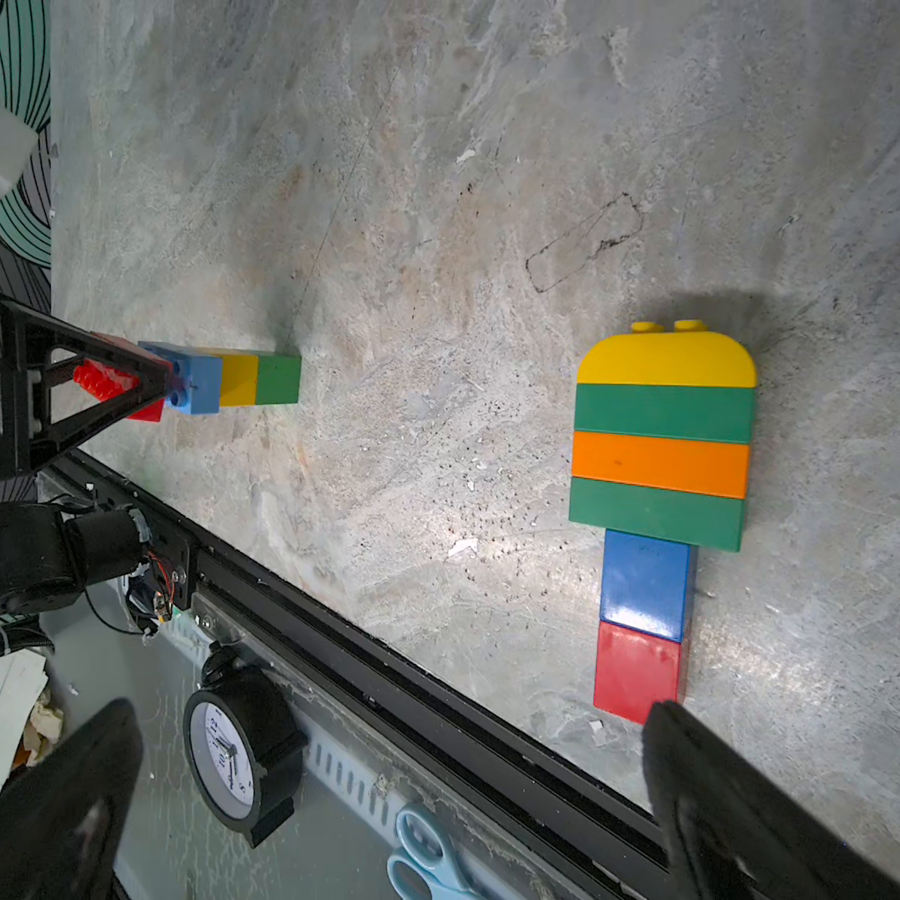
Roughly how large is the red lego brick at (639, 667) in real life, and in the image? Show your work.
Physical size ≈ 3.7 cm
Edge pixels: (635, 722), (642, 633)
Apparent size = √((642 − 635)² + (722 − 633)²) = 89 px
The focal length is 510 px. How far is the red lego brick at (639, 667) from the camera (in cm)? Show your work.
Depth = focal length × physical size ÷ apparent size = 510 × 3.7 ÷ 89 = 21.2 cm
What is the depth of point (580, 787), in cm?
26.5
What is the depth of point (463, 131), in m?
0.276
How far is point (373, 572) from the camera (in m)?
0.342
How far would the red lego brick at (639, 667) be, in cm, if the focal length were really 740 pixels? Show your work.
Depth = focal length × physical size ÷ apparent size = 740 × 3.7 ÷ 89 = 30.8 cm
